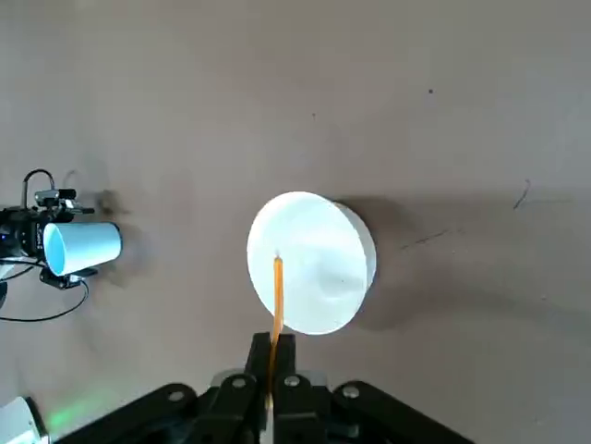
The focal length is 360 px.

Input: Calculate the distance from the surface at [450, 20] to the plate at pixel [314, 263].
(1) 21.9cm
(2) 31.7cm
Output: 1
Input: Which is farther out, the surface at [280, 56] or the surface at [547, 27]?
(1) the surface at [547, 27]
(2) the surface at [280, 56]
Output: 2
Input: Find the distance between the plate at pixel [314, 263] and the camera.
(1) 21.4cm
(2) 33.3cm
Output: 2
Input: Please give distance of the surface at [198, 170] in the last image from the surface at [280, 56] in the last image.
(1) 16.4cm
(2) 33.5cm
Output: 1
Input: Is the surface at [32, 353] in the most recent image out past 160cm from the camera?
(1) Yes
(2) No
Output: 2
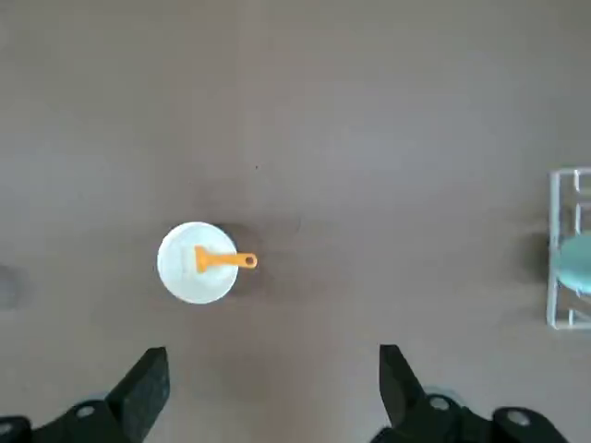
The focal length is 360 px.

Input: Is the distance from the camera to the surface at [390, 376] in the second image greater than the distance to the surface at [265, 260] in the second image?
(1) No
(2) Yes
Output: 1
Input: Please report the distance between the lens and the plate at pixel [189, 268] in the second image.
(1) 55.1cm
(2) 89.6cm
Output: 1
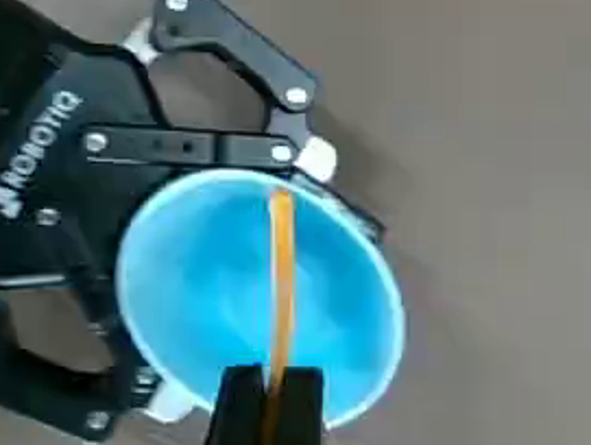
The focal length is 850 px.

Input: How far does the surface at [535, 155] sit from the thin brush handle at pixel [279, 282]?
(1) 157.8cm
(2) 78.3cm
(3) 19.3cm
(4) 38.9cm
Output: 3
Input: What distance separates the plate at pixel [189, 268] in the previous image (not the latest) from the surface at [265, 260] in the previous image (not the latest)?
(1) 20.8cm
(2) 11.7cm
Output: 2
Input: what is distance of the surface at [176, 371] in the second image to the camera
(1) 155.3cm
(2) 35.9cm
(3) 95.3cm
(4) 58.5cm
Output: 4
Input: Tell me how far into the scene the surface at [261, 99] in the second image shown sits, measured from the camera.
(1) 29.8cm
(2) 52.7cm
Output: 2
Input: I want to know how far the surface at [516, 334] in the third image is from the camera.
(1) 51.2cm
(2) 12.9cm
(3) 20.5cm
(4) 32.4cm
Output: 4
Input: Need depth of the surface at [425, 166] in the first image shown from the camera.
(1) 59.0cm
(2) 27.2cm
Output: 2
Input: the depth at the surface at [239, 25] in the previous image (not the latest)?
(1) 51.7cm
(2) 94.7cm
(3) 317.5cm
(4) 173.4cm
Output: 1
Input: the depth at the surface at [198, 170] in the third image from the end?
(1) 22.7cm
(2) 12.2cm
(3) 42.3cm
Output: 3
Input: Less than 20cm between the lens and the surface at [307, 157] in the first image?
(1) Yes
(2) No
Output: 2
